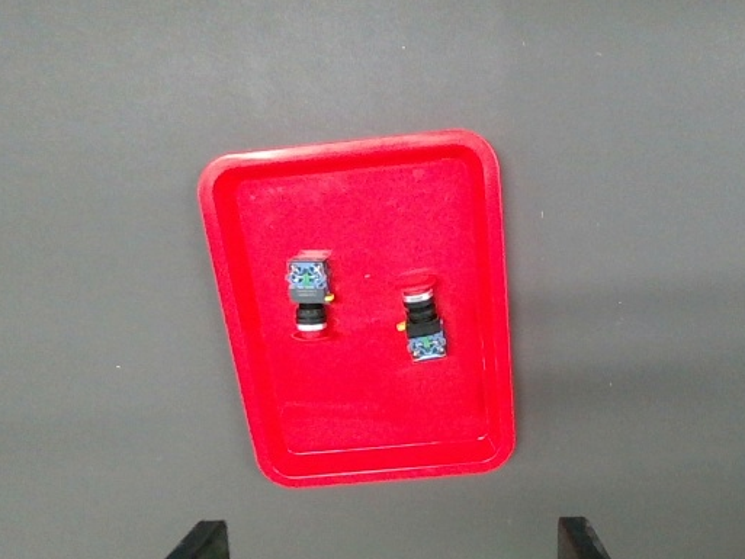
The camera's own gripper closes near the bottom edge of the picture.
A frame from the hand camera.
(1) how much left or right till im lined up with the red tray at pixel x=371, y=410
Use a full sentence.
Solution: The TCP must translate sideways to align with the red tray, by 0.05 meters to the left.
(2) What is the remaining forward travel for the fingers to reach the red tray? Use a full sentence.
Solution: The gripper's remaining advance to be level with the red tray is 0.42 meters.
